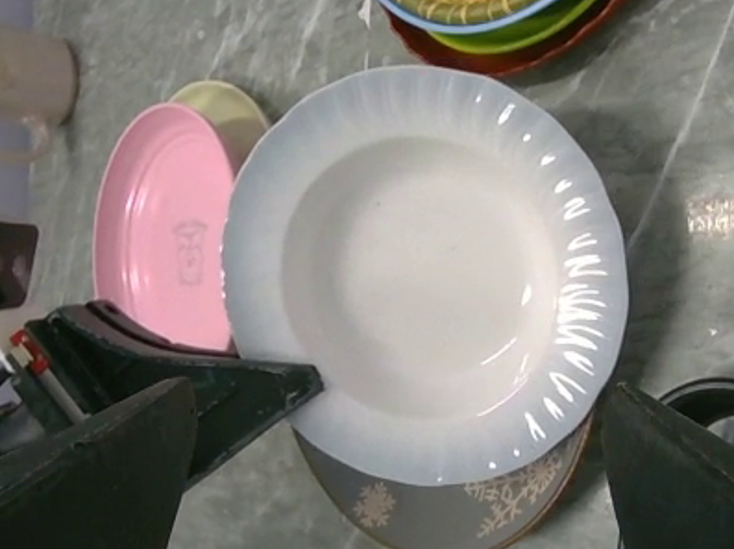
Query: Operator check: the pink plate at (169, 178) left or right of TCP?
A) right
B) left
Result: B) left
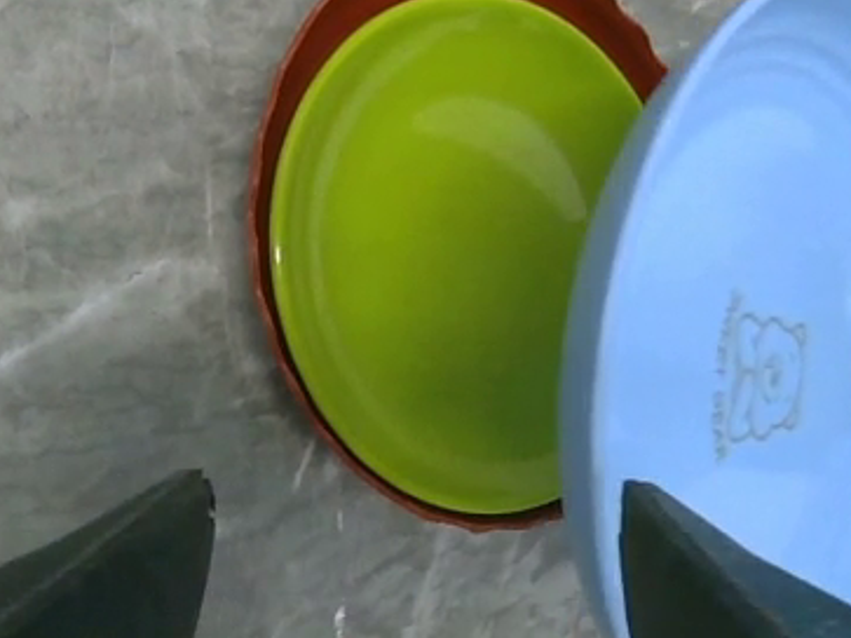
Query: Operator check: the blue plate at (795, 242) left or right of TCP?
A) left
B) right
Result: B) right
